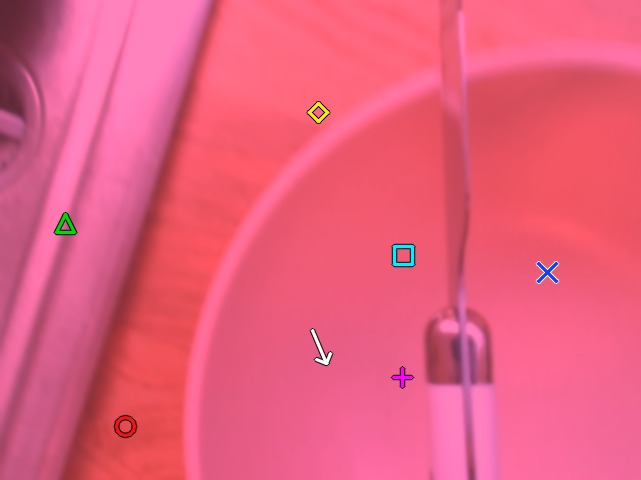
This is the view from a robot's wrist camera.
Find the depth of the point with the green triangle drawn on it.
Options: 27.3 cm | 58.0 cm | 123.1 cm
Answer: 27.3 cm
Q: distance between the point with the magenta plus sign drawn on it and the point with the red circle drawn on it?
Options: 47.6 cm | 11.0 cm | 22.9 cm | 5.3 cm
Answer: 11.0 cm
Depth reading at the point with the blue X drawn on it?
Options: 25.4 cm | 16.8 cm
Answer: 25.4 cm
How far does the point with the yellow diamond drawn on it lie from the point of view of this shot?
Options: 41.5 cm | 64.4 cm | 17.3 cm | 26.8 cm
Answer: 26.8 cm
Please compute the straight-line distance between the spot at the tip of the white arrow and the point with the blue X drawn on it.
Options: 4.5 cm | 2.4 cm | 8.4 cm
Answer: 8.4 cm
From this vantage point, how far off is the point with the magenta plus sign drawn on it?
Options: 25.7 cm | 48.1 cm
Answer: 25.7 cm
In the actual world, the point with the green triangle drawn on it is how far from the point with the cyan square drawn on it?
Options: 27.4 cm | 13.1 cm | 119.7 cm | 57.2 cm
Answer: 13.1 cm
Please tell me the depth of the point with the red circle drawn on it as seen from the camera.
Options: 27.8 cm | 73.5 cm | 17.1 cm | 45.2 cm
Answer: 27.8 cm
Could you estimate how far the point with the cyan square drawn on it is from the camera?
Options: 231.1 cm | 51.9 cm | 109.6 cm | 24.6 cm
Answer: 24.6 cm
